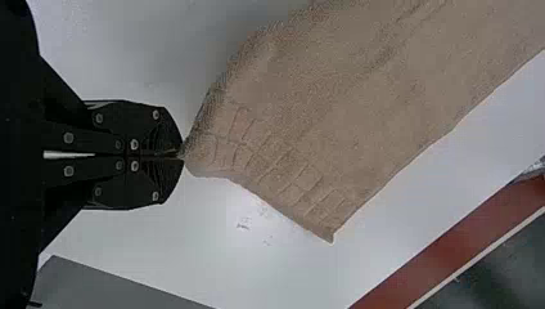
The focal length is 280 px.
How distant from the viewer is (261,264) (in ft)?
1.28

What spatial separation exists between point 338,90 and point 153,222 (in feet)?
0.80

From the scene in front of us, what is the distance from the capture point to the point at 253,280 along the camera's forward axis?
0.40 meters

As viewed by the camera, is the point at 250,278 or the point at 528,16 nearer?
the point at 528,16

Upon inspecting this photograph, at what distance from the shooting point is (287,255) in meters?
0.40

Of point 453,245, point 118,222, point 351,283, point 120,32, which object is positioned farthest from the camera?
point 453,245

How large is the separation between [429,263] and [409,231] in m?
2.18

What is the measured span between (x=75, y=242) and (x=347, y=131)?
316 mm

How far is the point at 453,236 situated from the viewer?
2.12 m

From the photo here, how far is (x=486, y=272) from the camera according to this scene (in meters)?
2.65

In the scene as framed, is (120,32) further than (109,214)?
No

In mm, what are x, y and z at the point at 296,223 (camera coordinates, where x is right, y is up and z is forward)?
(26, -92, 369)

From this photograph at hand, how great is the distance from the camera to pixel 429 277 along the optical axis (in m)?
2.36

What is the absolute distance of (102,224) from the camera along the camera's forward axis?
29.0 cm

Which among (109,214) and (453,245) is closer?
(109,214)

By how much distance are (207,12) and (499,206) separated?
2.62m

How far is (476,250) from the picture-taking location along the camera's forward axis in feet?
7.73

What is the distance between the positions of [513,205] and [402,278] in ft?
3.37

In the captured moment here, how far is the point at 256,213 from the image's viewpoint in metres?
0.34

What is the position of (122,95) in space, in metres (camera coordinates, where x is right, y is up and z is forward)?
(-0.131, 0.049, 0.235)

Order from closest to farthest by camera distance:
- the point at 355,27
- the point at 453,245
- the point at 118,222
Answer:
1. the point at 355,27
2. the point at 118,222
3. the point at 453,245

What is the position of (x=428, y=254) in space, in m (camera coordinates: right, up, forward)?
(1.179, -0.783, 2.150)

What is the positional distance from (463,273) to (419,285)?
500 mm
